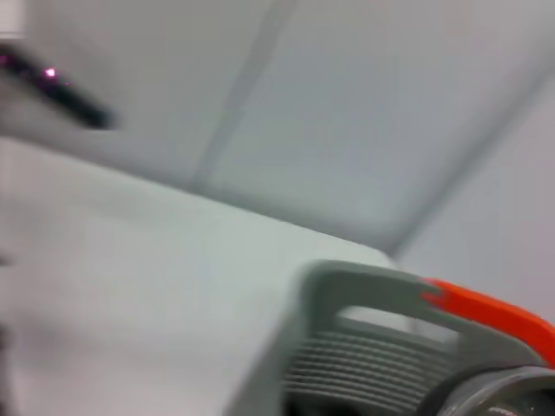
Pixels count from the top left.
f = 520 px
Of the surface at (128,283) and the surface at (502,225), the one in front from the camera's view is the surface at (128,283).
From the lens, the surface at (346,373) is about 48 cm away.
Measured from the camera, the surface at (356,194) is 70 cm away.
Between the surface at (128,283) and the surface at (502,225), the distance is 43 cm.
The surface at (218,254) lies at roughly 61 cm from the camera.
